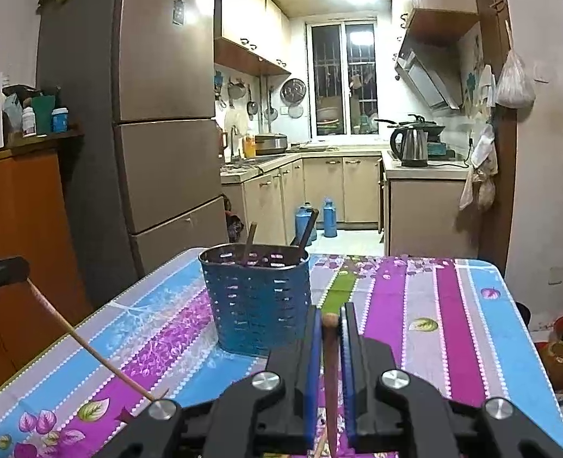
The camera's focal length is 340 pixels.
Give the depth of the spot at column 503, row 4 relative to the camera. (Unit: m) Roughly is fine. 1.0
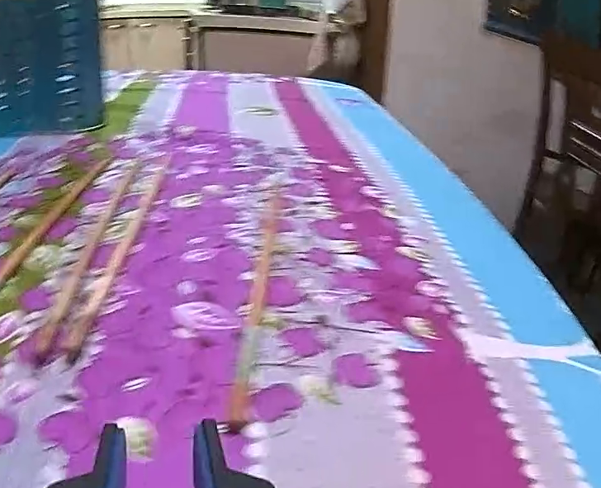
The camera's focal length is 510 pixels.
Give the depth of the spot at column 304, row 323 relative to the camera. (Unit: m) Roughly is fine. 0.2
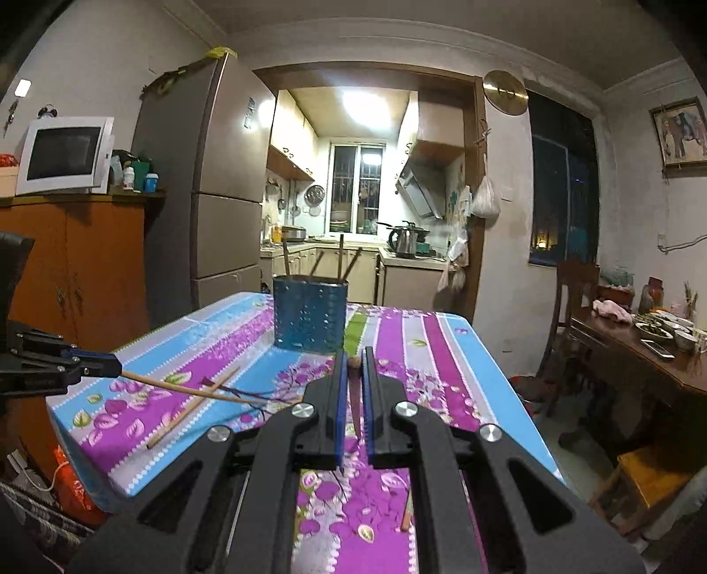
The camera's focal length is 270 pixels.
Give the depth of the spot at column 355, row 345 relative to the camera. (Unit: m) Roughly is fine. 0.6
